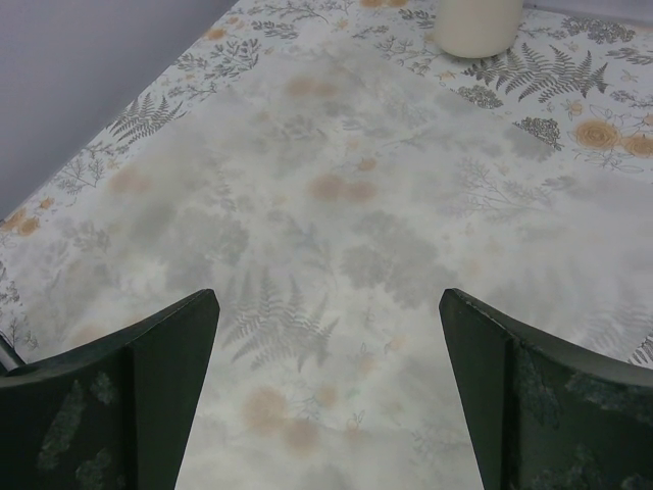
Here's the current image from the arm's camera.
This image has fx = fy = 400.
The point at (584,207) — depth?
37.4 cm.
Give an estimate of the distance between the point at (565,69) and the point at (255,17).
The distance is about 47.2 cm.
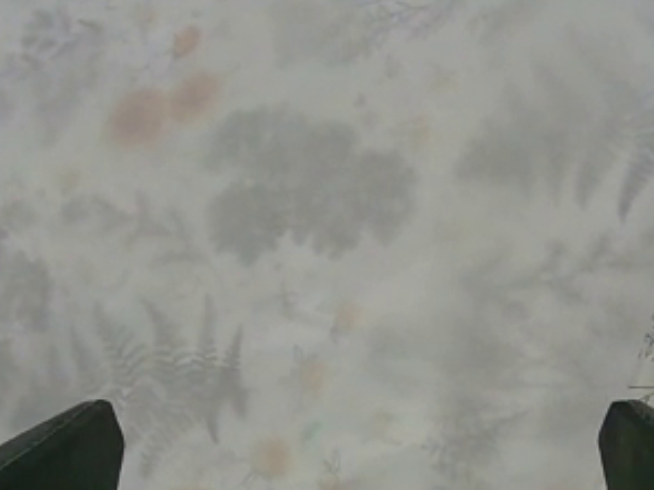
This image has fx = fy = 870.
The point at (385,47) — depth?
45.6 cm.
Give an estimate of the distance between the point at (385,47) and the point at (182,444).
The distance is about 22.9 cm.
